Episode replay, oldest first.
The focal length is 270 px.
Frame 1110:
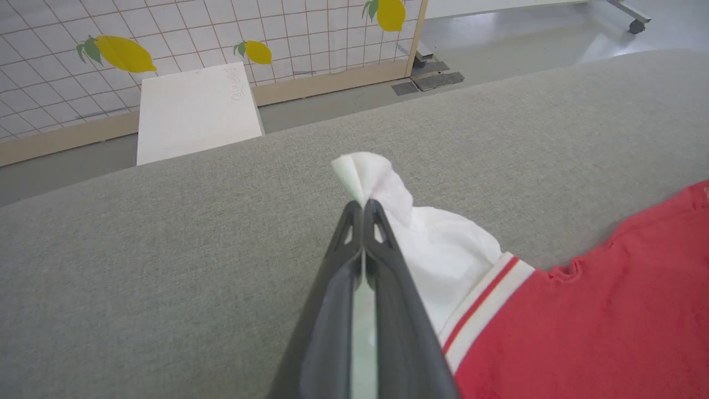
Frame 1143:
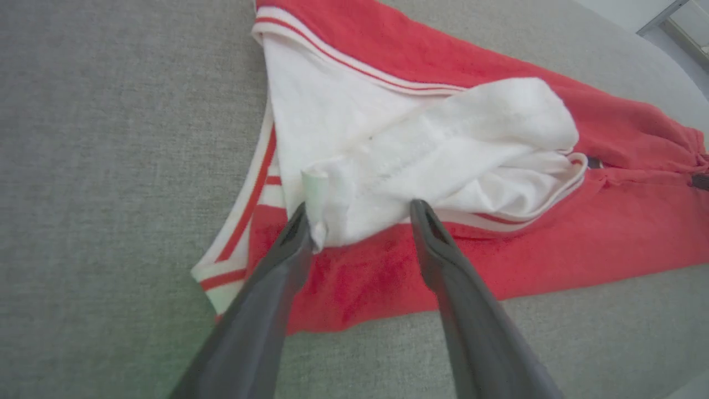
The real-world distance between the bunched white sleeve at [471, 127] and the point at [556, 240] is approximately 0.093 m.
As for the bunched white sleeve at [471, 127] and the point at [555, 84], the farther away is the point at [555, 84].
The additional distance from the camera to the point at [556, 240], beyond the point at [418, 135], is 0.037 m.
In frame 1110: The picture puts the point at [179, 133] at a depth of 0.514 m.
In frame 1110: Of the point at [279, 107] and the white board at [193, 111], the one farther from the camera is the point at [279, 107].
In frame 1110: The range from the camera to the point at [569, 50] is 1.036 m.
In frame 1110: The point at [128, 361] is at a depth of 0.140 m.
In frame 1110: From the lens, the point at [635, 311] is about 0.155 m away.
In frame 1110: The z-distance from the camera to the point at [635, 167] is 0.226 m.
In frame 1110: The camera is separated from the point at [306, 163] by 0.222 m.
